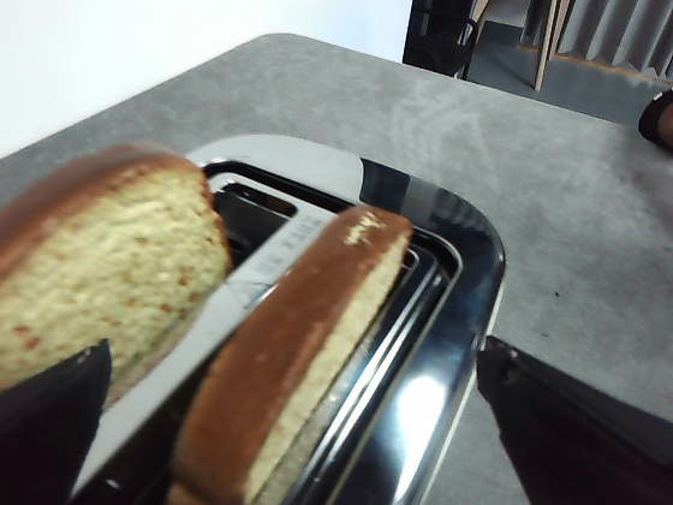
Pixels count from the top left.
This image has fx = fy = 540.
How much should the claw move across and up or down to aim at the bread at <111, 250>? Roughly is fine. Reply in plain English.

Approximately 57 mm to the left and 12 mm up.

Question for the scene: gripper goes 19 mm ahead in its facing direction — is the bread at <111, 250> still beyond it?

yes

